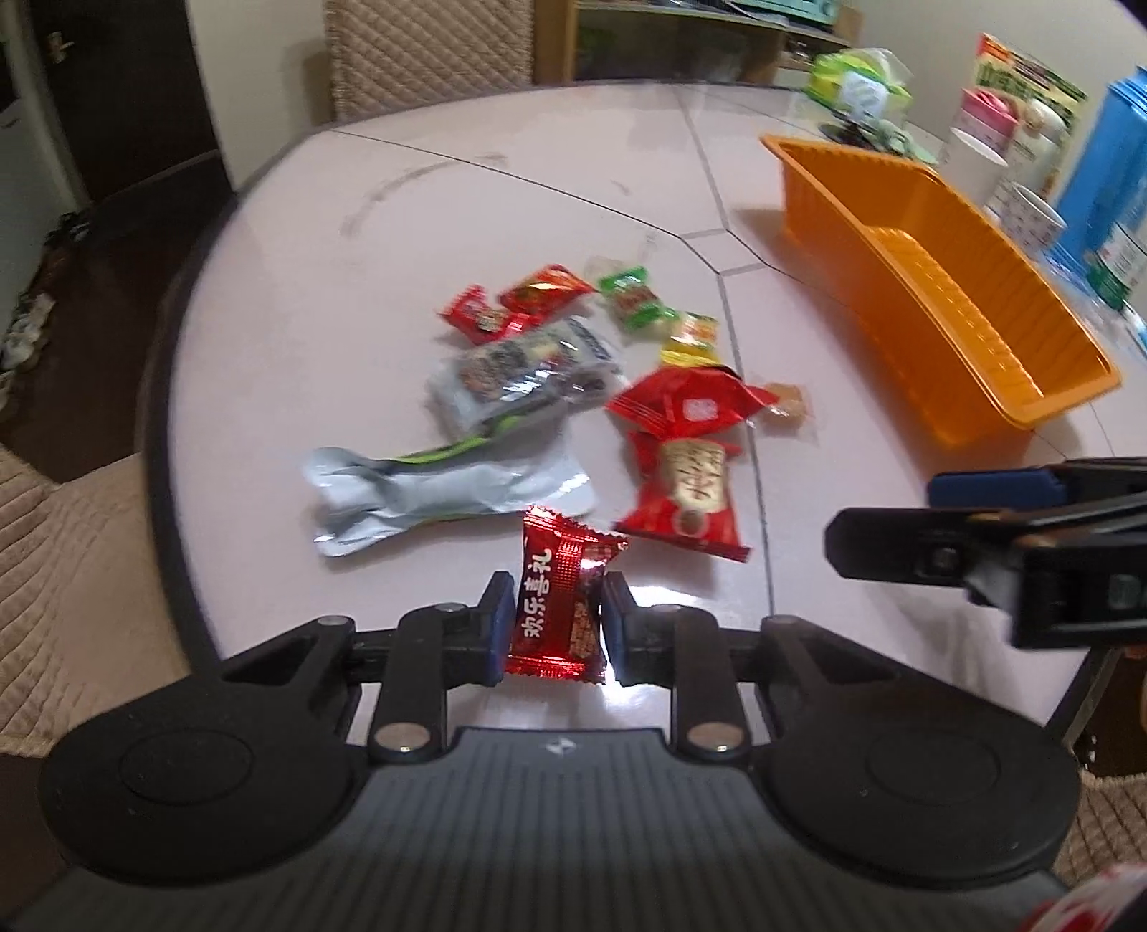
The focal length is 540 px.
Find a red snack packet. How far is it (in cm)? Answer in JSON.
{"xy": [555, 642], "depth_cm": 14.6}
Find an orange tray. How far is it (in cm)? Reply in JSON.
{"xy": [977, 338], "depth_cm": 31.7}
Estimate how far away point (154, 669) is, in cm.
44.4
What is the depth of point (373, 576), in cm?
20.5
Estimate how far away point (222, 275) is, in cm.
31.2
